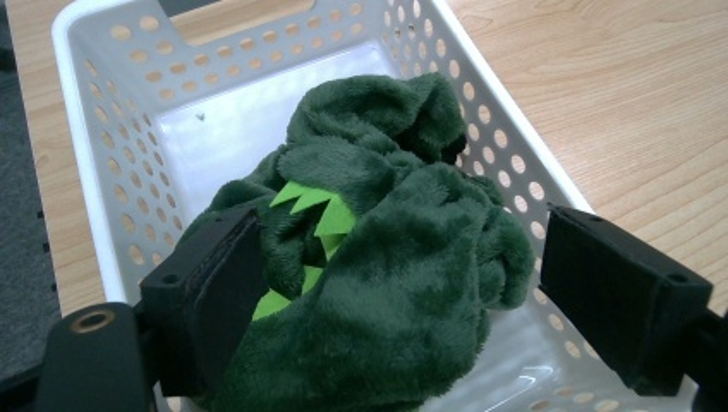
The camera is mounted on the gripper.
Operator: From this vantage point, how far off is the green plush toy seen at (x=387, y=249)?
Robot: The depth is 12.8 cm.
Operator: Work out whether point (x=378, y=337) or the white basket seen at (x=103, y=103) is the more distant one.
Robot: I'd go with the white basket seen at (x=103, y=103).
